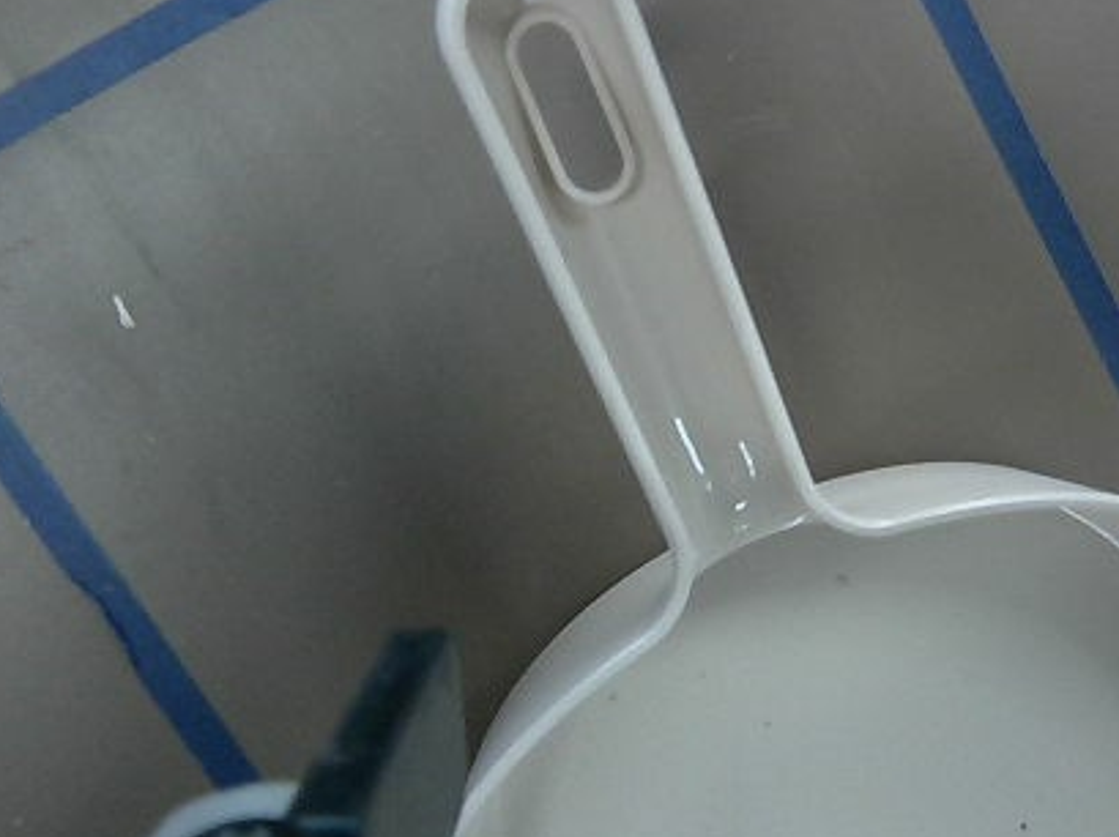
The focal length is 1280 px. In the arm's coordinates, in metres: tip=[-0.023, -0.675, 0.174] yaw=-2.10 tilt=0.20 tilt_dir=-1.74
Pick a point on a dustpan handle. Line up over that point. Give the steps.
Dustpan handle: pixel (603, 184)
Going straight down, the gripper lands at: (692, 404)
Gap right in the image ≈ -0.019 m
Gap up in the image ≈ 0.053 m
Image right, in the arm's axes = (cos(yaw), sin(yaw)) = (cos(-2.10), sin(-2.10)) = (-0.505, -0.863)
Image up, in the arm's axes = (-sin(yaw), cos(yaw)) = (0.863, -0.505)
Move = gap right × image right + gap up × image up = -0.019 × (-0.505, -0.863) + 0.053 × (0.863, -0.505) = (0.055, -0.010) m
New position = tip + move = (-0.023, -0.675) + (0.055, -0.010) = (0.032, -0.685) m
Distance to move = √(0.055² + (-0.010)²) = 0.056 m
Lined up already (within 0.02 m)? 0.056 ≥ 0.02, so no
